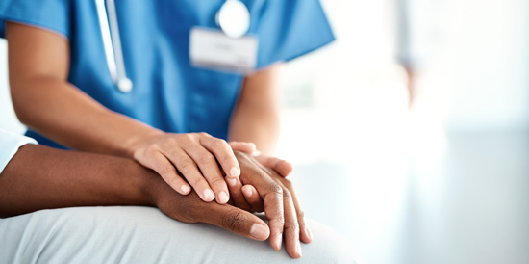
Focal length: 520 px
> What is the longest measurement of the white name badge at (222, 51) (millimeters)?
approximately 80mm
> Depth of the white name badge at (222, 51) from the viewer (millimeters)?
approximately 620mm
